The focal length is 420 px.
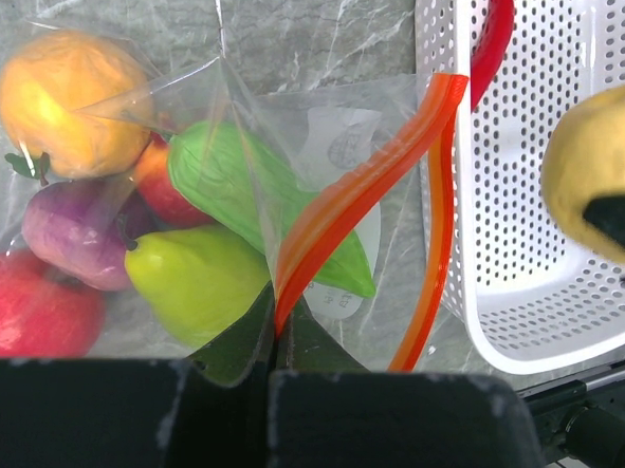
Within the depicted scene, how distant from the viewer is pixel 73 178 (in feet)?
0.738

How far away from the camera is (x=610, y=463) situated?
0.414 metres

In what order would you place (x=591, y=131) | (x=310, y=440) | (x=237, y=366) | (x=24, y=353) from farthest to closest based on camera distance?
(x=24, y=353) → (x=591, y=131) → (x=237, y=366) → (x=310, y=440)

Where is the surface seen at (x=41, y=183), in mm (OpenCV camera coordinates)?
(-154, -29, 230)

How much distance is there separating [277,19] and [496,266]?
0.954 ft

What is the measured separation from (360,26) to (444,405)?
33.6 centimetres

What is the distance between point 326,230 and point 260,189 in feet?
0.359

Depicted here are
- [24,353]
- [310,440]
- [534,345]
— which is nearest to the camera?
[310,440]

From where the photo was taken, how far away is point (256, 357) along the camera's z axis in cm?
8.1

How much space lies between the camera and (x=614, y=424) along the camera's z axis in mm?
438

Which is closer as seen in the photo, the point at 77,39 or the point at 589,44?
the point at 77,39

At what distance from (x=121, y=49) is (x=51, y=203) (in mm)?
114

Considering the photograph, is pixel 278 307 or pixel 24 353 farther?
pixel 24 353

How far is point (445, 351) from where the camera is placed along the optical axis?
1.317 feet

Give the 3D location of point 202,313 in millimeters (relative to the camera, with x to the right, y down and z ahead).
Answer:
(-58, 42, 215)

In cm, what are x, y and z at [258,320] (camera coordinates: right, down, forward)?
(-1.4, 2.2, 10.4)

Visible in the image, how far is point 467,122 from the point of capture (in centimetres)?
26.1

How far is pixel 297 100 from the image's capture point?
31.1 cm

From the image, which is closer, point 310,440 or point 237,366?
point 310,440

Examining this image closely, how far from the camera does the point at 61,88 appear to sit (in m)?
0.209

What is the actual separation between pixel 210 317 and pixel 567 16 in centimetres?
40.2

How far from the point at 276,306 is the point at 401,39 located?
29.1 cm

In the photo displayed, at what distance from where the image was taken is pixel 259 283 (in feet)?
0.744
